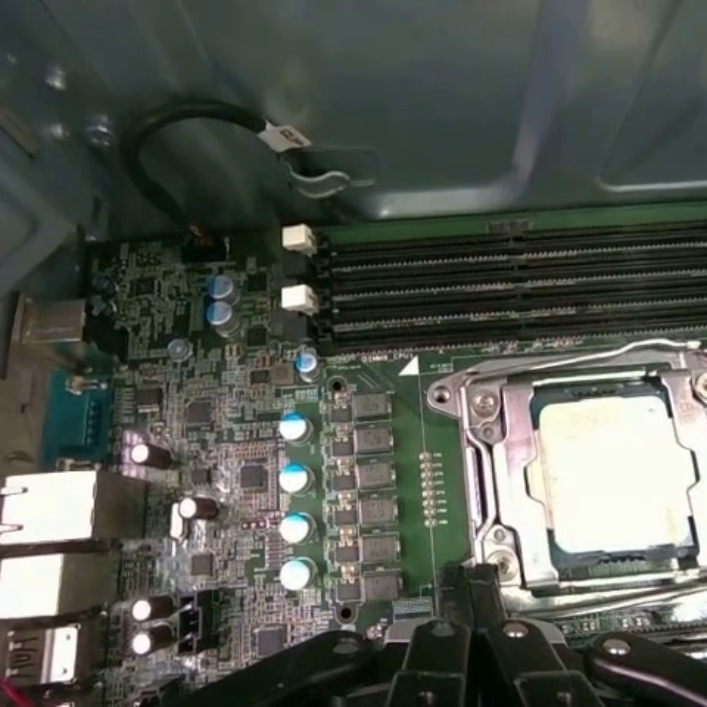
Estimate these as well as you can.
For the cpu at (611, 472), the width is 5.0cm.
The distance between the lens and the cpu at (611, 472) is 17.0cm.
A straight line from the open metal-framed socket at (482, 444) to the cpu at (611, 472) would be 3.8cm long.
